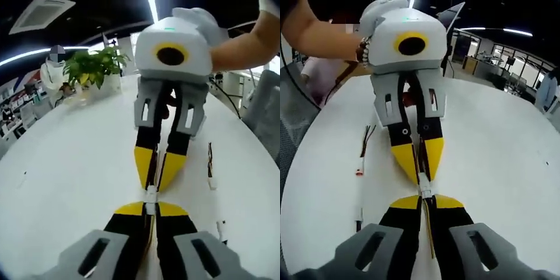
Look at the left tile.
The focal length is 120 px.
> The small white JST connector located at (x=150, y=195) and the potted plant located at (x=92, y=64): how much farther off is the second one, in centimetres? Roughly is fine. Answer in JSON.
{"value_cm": 38}
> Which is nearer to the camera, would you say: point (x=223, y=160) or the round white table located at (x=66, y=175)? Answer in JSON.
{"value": "point (x=223, y=160)"}
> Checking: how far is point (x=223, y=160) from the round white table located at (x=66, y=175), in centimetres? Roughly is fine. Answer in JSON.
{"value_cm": 28}
